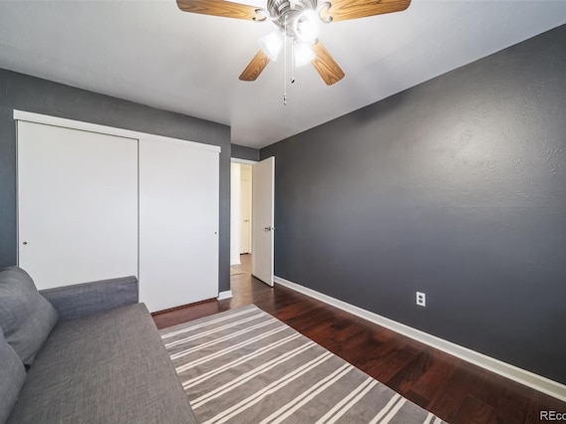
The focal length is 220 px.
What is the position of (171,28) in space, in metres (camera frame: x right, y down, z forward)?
(-0.72, -1.19, 1.40)

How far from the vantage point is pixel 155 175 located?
2.48 metres

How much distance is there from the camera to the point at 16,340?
3.42 ft

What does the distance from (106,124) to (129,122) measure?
20 centimetres

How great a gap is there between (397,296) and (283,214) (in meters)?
2.00

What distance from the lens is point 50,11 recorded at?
4.29ft

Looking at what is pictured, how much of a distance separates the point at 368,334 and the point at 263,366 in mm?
1069

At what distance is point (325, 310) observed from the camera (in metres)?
2.61

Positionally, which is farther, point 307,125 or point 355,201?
point 307,125

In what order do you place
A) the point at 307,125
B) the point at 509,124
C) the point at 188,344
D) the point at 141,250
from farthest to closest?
the point at 307,125
the point at 141,250
the point at 188,344
the point at 509,124

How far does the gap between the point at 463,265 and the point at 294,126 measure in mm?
2450

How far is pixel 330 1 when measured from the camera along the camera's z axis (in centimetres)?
98

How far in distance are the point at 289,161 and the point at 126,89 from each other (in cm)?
212

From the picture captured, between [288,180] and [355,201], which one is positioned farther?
[288,180]

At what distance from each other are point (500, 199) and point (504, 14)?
1.16 meters

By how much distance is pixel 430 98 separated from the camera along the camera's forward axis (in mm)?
1889

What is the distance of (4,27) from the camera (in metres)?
1.42

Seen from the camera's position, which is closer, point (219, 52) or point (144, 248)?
point (219, 52)

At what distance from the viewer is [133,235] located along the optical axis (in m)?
2.36

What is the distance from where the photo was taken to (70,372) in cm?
102

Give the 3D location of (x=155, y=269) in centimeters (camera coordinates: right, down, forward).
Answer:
(-145, 66, 249)

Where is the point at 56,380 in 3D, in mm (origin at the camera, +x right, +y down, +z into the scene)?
(-1004, 749, 971)

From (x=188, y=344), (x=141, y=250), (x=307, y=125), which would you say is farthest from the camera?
(x=307, y=125)
